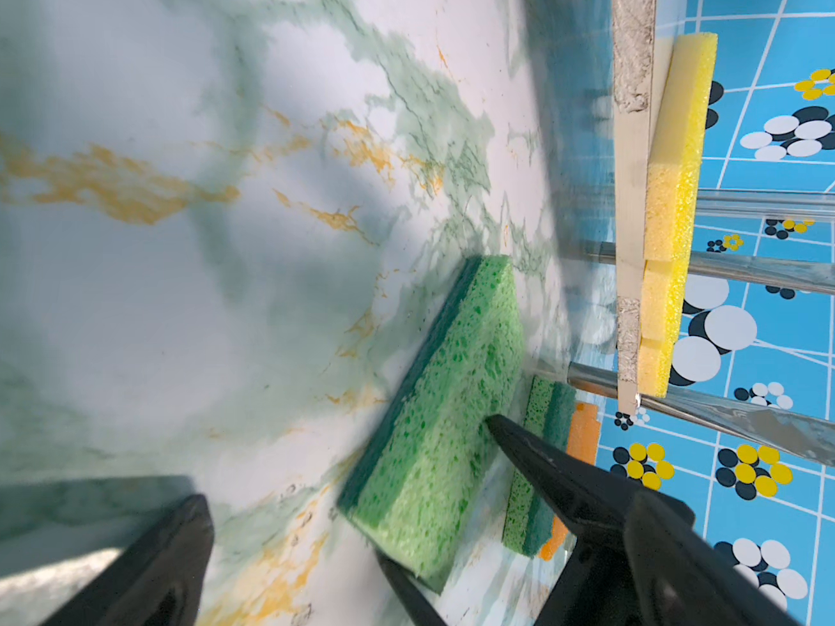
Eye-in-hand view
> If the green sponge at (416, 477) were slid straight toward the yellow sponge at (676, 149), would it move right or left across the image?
right
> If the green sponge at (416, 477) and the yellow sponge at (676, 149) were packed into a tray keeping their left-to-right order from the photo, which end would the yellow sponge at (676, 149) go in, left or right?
right
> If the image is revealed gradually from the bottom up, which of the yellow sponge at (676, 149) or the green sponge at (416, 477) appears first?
the green sponge
